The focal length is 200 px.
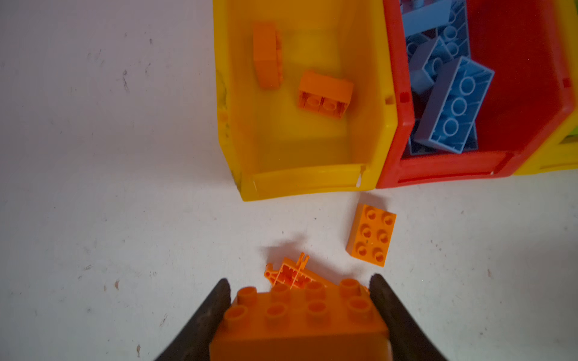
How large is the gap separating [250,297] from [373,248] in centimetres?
14.3

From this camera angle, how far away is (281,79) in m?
0.21

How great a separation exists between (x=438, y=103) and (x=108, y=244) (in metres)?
0.33

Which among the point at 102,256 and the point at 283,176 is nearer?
the point at 283,176

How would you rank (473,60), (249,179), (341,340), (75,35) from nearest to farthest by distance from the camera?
(341,340)
(249,179)
(473,60)
(75,35)

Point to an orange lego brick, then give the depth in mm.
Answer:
(300, 322), 76 mm

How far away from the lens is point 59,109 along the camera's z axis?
0.22 meters

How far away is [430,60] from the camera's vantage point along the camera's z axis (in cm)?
17.5

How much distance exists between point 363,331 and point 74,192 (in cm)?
29.3

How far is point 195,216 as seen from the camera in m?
0.21

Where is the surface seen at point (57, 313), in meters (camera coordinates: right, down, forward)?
(-0.236, 0.129, 0.204)

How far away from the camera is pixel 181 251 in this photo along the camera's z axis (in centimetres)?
20.8

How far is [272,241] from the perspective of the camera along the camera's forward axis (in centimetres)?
20.8

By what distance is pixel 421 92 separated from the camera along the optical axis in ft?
0.61

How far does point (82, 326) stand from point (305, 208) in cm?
25.0

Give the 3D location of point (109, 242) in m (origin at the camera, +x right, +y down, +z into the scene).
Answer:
(-0.188, 0.063, 0.209)

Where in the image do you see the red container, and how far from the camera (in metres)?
[438,168], 0.173 metres

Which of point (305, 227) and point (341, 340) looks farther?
point (305, 227)

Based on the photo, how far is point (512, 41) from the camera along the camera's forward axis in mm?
161
